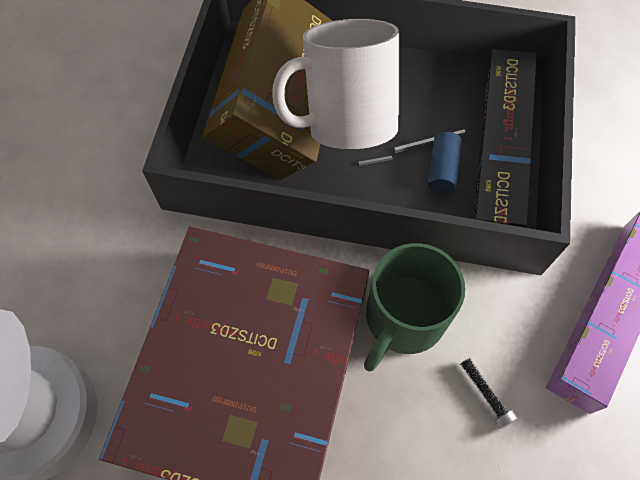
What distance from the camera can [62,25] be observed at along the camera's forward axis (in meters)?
0.723

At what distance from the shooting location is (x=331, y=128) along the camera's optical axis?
542mm

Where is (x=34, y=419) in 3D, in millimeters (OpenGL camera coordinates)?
(-219, -138, -473)

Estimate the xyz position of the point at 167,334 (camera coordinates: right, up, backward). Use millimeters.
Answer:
(-124, -77, -503)

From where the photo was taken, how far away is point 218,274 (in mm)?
525

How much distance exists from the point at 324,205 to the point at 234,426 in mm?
201

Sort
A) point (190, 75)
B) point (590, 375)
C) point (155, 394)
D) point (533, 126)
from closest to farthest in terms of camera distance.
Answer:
point (155, 394)
point (590, 375)
point (190, 75)
point (533, 126)

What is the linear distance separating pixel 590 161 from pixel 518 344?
22.1cm

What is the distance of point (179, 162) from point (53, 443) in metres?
0.286

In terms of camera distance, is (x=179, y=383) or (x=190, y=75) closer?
(x=179, y=383)

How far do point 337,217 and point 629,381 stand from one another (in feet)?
0.984

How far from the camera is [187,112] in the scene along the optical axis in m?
0.626

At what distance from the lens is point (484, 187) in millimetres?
588

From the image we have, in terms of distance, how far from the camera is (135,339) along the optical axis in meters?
0.567

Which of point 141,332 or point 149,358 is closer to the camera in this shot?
point 149,358

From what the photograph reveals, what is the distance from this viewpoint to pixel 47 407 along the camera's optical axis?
491mm

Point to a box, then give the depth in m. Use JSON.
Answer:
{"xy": [240, 364], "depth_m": 0.493}

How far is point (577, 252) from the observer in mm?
604
